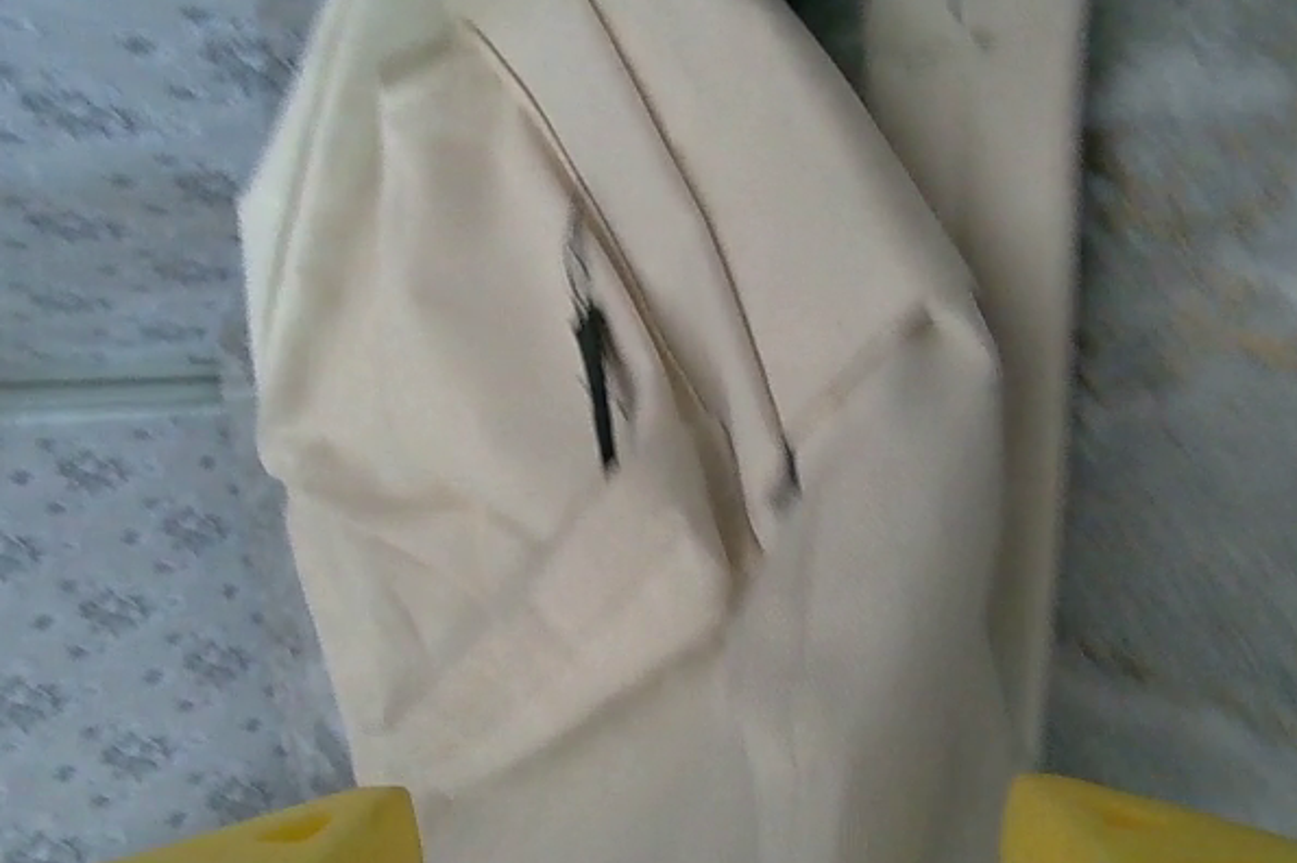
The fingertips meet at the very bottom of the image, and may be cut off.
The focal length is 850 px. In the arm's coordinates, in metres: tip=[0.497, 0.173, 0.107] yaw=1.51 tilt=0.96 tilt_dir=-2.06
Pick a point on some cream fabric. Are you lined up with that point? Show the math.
Cream fabric: at (530, 140)
Going straight down, the gripper lands at: (1105, 668)
Gap right in the picture: about -0.141 m
Gap up in the picture: about 0.120 m
Picture right, in the arm's axes = (cos(yaw), sin(yaw)) = (cos(1.51), sin(1.51)) = (0.061, 0.998)
Picture up, in the arm's axes = (-sin(yaw), cos(yaw)) = (-0.998, 0.061)
Move = gap right * picture right + gap up * picture up = -0.141 * (0.061, 0.998) + 0.120 * (-0.998, 0.061) = (-0.128, -0.133) m
New position = tip + move = (0.497, 0.173) + (-0.128, -0.133) = (0.369, 0.040) m
Distance to move = sqrt((-0.128)^2 + (-0.133)^2) = 0.185 m
Lined up (within 0.02 m)? 0.185 >= 0.02, so no
